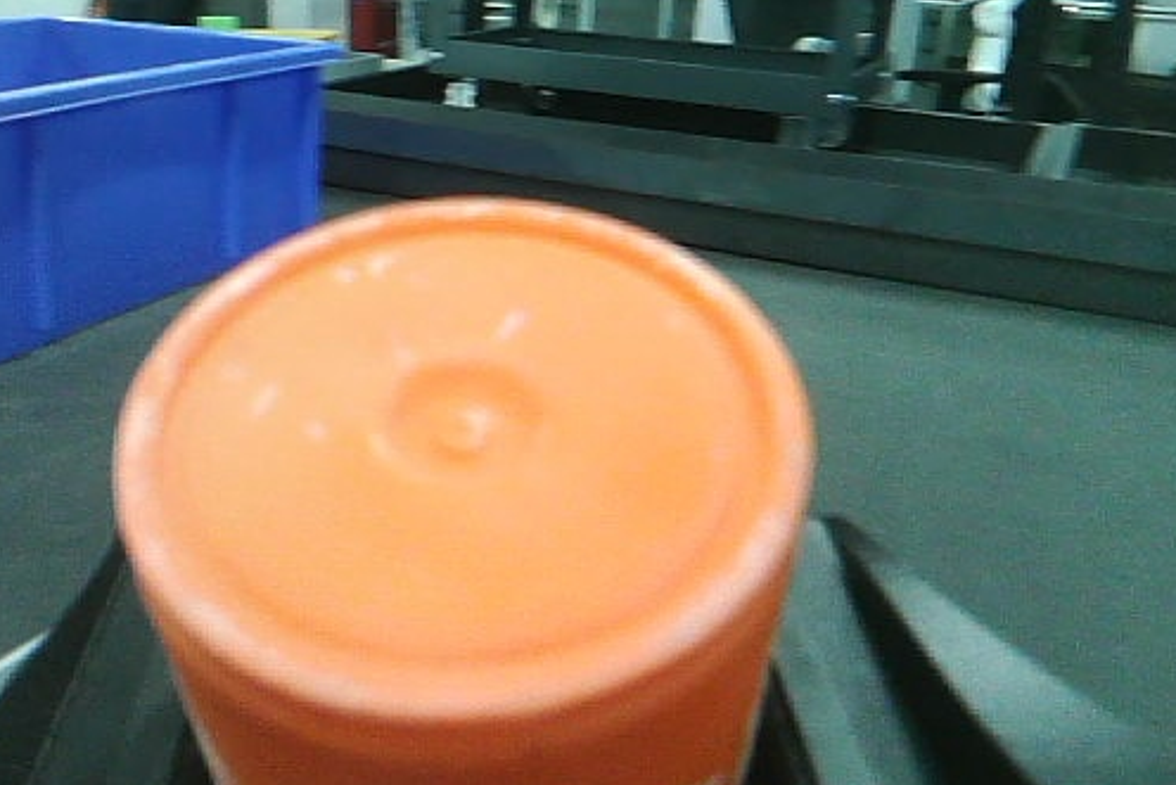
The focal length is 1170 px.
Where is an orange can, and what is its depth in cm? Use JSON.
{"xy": [463, 463], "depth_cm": 7.7}
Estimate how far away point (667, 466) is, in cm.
7.5
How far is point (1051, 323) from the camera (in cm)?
89.2
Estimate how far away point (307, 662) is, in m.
0.07
